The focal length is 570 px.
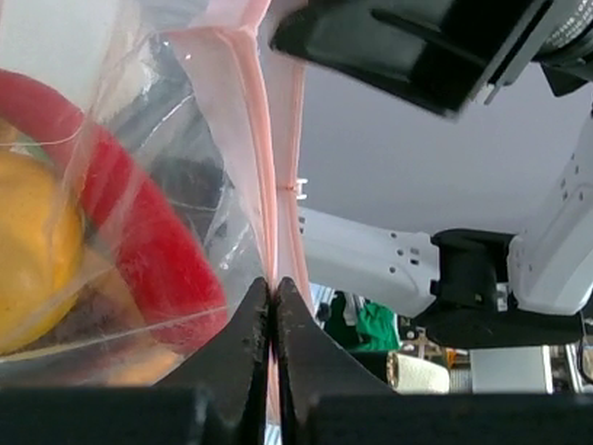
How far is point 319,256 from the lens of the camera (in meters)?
0.474

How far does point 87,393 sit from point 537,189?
0.789 m

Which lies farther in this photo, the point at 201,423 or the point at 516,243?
the point at 516,243

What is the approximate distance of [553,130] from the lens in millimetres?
689

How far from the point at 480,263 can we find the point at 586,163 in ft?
0.436

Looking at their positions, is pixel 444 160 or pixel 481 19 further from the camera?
pixel 444 160

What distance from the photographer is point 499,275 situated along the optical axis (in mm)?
488

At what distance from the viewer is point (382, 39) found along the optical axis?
0.210 m

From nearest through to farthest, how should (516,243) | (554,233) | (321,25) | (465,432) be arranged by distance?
1. (465,432)
2. (321,25)
3. (554,233)
4. (516,243)

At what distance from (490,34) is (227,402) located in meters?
0.187

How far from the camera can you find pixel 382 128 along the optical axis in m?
0.725

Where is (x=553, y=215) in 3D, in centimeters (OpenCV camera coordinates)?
(19.1, -0.5, 42.8)

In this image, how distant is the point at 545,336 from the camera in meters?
0.477

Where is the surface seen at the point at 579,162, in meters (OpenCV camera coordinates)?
(0.195, -0.042, 0.397)

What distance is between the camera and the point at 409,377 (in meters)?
0.989

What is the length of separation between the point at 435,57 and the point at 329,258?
27.5 cm

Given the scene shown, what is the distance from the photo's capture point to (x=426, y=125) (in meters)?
0.711

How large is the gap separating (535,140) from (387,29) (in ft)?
1.831

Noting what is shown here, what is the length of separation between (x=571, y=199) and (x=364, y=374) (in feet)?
1.217

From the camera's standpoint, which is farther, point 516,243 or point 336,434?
point 516,243

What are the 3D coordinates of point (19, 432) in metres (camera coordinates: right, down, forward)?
(-0.017, 0.013, 0.033)

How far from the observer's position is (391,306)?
503mm

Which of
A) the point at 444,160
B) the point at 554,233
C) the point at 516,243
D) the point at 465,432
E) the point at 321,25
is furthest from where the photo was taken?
the point at 444,160
